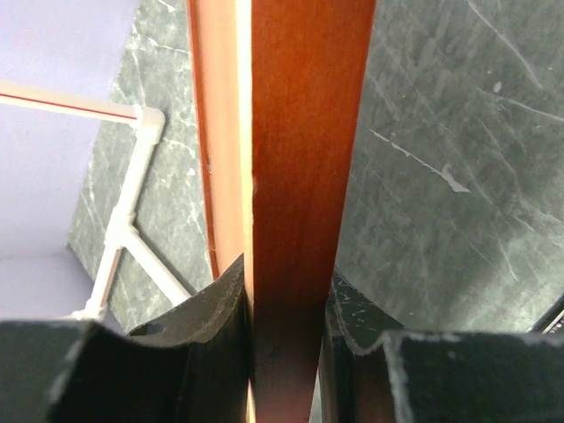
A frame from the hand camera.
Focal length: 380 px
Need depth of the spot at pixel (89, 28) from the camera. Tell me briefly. The spot at pixel (89, 28) lies at roughly 617 mm from the camera.
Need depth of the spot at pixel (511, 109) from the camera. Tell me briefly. The spot at pixel (511, 109) lies at roughly 300 mm from the camera.
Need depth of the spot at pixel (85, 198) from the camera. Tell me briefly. The spot at pixel (85, 198) lies at roughly 752 mm from the camera.
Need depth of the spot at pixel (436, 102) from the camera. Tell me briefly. The spot at pixel (436, 102) lies at roughly 338 mm from the camera.
